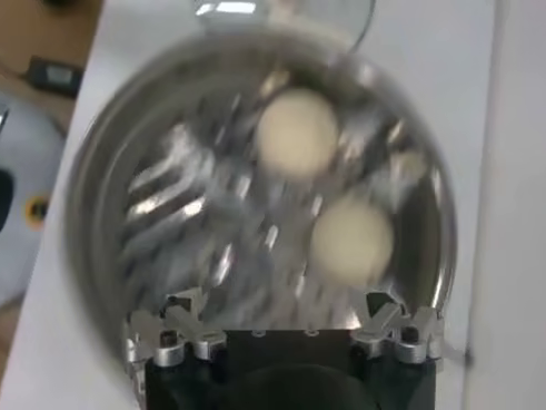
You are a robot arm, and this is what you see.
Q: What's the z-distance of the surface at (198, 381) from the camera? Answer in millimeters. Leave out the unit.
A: 135
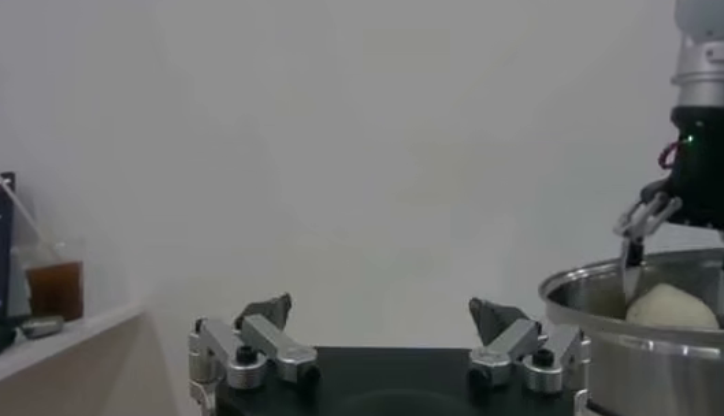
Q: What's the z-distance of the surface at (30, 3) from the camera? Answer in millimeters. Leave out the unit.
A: 761
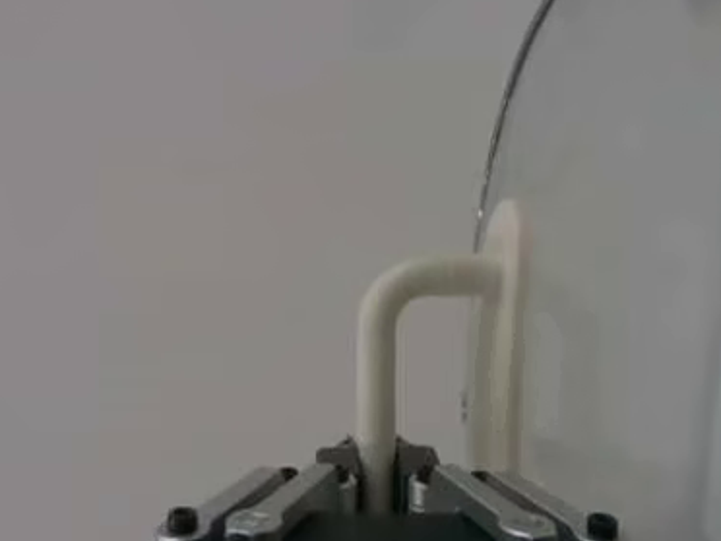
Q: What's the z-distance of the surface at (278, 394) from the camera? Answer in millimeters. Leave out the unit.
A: 635
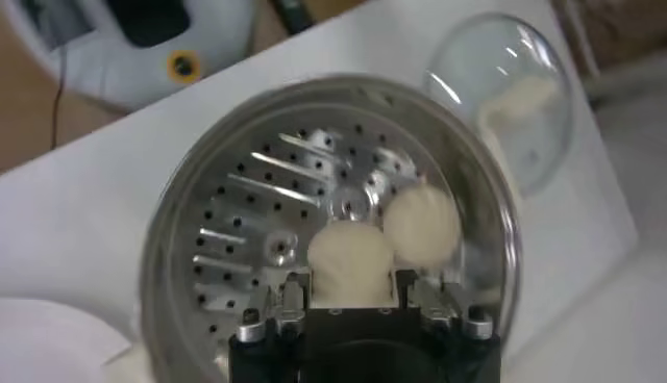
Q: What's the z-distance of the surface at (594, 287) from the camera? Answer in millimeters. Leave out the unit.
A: 604
